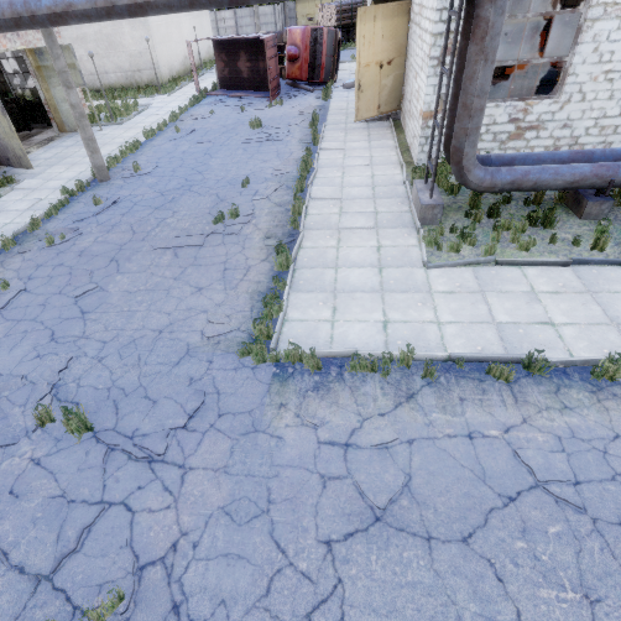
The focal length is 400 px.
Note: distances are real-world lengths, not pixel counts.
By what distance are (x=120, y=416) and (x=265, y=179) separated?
34.8ft

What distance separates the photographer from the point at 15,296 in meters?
9.15

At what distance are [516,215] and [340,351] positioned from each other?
7.14m

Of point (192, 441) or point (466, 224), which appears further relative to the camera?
point (466, 224)

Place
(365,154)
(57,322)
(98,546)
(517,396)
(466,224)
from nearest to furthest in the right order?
(98,546) < (517,396) < (57,322) < (466,224) < (365,154)

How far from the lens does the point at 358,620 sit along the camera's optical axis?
391 cm

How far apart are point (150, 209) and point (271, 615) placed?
1222 centimetres

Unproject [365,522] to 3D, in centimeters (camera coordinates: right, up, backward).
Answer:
(67, -263, -472)

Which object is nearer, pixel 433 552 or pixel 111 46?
pixel 433 552

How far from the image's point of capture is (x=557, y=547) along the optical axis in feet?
14.6

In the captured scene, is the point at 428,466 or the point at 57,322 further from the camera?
the point at 57,322

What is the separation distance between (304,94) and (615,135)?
17.8 meters

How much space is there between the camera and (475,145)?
9.87 meters

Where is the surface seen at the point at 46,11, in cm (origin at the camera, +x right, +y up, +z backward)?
(-571, 638, -876)

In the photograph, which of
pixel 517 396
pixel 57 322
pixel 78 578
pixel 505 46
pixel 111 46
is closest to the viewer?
pixel 78 578

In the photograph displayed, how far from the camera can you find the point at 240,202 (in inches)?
514

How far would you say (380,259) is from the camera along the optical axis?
9729 mm

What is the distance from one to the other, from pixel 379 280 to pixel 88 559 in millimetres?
7226

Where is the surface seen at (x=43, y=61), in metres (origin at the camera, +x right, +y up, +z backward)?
(-13.55, 12.52, -20.38)

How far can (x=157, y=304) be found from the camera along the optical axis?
28.5ft

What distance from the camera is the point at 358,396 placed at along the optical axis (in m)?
6.35

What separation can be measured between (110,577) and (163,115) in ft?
85.2

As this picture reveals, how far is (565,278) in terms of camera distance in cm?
868
